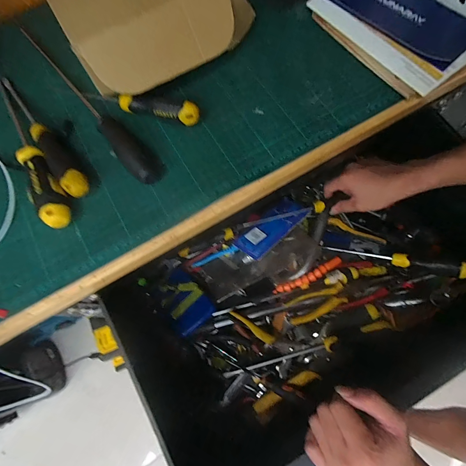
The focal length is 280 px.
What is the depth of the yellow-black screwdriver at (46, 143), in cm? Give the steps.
Edges: (7, 78), (76, 198)
Actual span across the view ≈ 17.4 cm
Apparent span = √((76 − 7)² + (198 − 78)²) = 138 px
Depth = focal length × actual span ÷ apparent span = 280 × 17.4 ÷ 138 = 35.3 cm
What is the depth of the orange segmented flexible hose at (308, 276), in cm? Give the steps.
Edges: (275, 293), (341, 260)
Actual span across the view ≈ 13.9 cm
Apparent span = √((341 − 275)² + (293 − 260)²) = 74 px
Depth = focal length × actual span ÷ apparent span = 280 × 13.9 ÷ 74 = 52.6 cm
